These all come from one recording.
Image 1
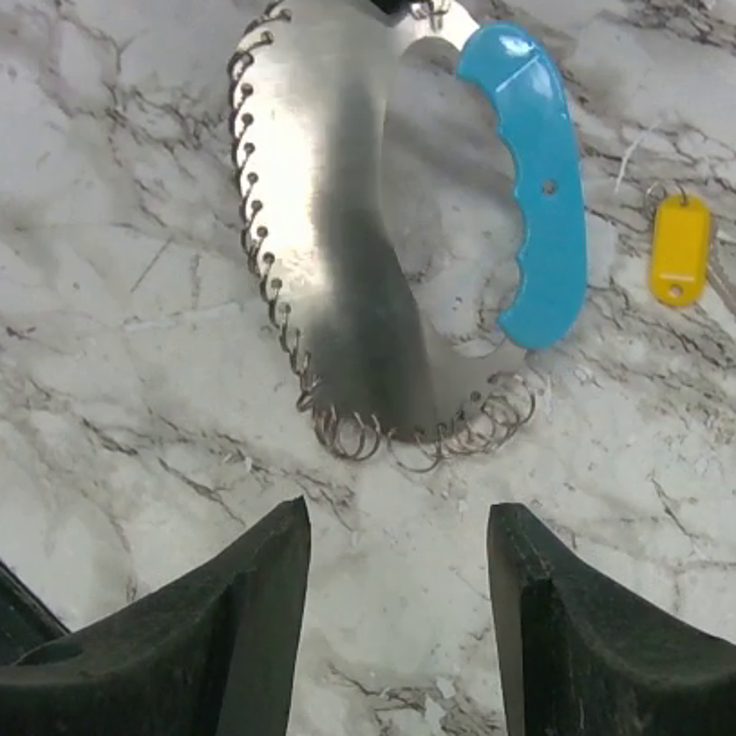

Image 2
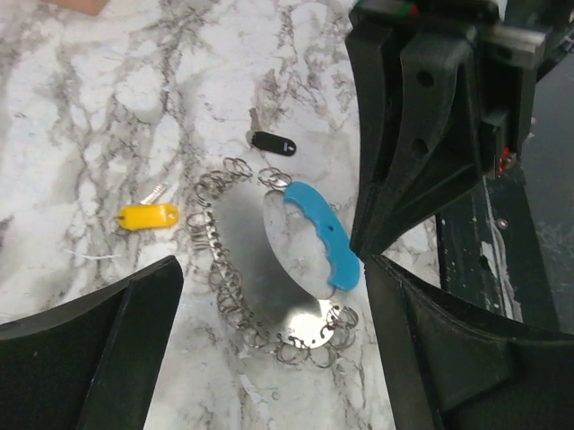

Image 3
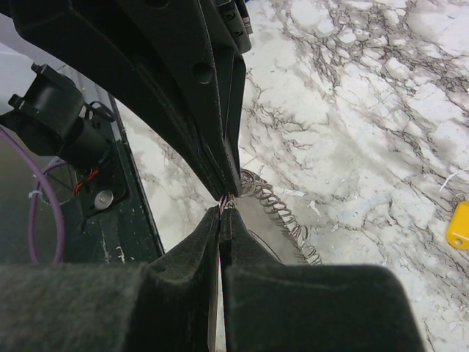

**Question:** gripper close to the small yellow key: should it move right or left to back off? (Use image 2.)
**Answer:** Right.

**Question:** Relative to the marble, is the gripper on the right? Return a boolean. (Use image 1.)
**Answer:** True

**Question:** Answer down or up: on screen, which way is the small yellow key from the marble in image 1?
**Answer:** Up.

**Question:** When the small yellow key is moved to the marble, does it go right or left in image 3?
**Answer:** Left.

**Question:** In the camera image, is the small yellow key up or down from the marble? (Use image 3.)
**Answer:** Down.

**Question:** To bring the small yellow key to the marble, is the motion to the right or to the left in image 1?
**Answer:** Left.

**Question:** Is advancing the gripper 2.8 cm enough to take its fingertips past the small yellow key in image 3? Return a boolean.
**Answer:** False

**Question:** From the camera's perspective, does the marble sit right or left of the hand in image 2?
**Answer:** Left.

